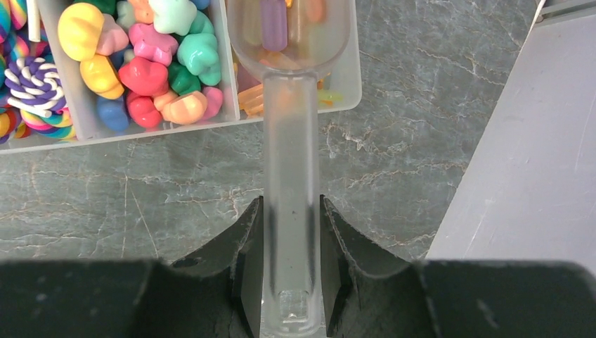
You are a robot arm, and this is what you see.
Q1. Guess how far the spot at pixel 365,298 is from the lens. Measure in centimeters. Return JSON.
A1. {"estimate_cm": 4.9}

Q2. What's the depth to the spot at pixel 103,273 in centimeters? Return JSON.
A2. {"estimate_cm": 3.3}

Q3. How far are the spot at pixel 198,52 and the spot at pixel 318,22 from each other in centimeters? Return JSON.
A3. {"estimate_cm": 6.4}

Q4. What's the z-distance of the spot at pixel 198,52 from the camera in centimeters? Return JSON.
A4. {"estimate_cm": 15.9}

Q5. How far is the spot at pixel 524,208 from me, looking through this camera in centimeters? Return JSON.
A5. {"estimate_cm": 29.0}

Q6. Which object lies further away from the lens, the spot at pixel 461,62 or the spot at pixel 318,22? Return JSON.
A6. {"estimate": "spot at pixel 461,62"}

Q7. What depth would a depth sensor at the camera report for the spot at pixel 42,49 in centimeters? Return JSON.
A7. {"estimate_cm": 14.5}

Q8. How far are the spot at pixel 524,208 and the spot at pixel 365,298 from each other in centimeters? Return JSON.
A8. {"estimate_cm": 31.9}

